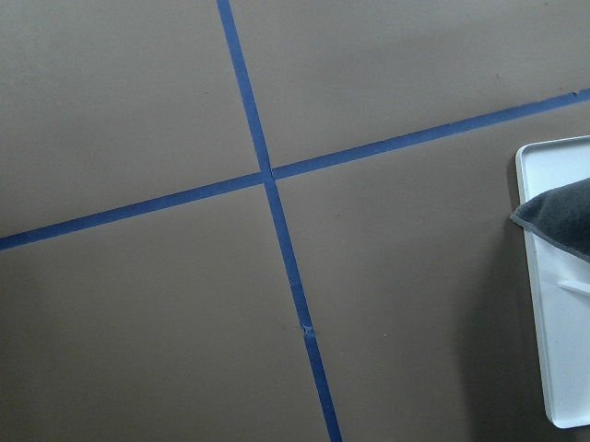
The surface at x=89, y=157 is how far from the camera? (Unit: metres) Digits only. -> 0.353
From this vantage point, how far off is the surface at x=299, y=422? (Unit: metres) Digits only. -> 0.363
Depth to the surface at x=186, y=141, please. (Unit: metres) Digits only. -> 0.353
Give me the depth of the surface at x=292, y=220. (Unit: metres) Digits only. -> 0.357
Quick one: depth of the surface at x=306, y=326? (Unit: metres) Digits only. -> 0.360
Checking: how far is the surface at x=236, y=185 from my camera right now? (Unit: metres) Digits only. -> 0.355
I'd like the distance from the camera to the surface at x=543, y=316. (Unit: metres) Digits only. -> 0.360
